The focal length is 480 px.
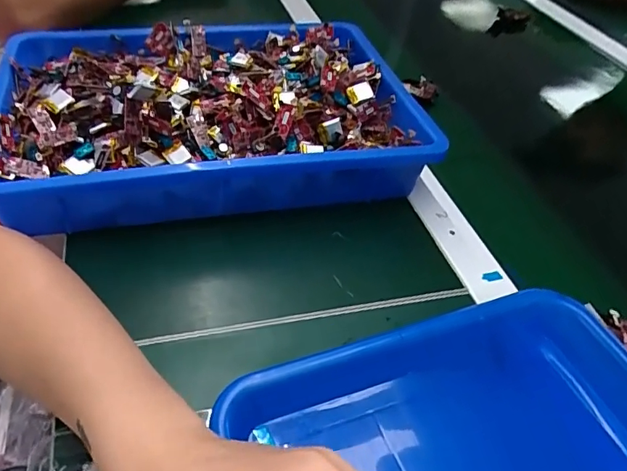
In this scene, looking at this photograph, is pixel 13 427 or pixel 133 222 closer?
pixel 133 222

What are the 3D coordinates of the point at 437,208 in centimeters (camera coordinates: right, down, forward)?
(10.8, -2.4, 44.2)

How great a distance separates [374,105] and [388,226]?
0.374 feet

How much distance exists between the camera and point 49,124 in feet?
1.274

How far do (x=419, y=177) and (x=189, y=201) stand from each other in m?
0.201

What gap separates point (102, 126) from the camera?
1.310 feet

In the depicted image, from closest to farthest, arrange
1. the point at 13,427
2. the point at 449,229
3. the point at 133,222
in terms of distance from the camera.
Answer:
the point at 133,222 < the point at 449,229 < the point at 13,427

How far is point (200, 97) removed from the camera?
446mm

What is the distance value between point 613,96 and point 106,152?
4.671 feet

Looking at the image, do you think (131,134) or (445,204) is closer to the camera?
(131,134)

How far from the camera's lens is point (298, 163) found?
36.6 centimetres

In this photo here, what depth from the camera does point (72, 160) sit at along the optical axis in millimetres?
377

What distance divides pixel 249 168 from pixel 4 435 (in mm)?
697

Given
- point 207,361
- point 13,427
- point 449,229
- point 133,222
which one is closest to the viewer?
point 207,361

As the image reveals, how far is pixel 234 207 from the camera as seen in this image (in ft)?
1.303

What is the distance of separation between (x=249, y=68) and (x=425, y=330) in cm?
31.1

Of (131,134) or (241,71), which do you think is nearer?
(131,134)

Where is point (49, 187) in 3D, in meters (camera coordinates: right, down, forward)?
(-0.187, -0.034, 0.323)

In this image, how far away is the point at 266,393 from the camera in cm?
26.8

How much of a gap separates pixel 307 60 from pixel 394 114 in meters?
0.108

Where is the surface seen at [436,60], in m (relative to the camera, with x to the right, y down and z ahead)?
(0.310, -0.445, 1.272)

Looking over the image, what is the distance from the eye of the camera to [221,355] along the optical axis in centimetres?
33.5

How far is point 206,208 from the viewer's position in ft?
1.285
